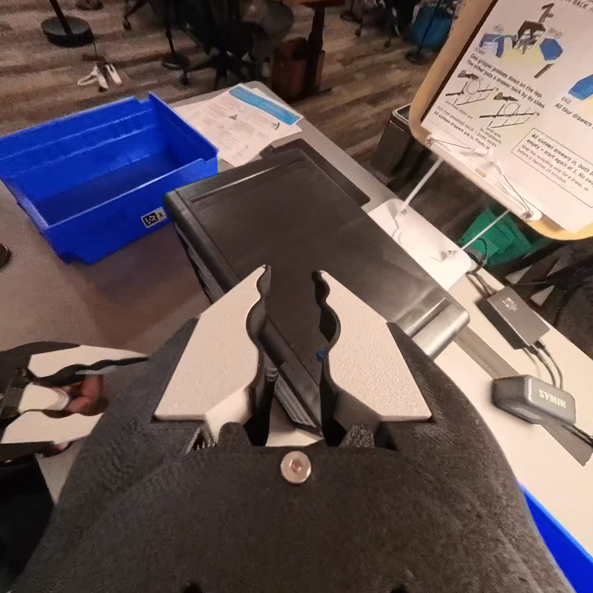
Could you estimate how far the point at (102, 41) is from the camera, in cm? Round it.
233
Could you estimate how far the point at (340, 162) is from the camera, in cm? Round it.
62
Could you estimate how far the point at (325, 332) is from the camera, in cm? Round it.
11
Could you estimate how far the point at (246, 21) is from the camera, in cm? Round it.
172
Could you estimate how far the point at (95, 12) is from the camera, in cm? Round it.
255
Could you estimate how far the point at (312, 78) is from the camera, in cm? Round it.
221
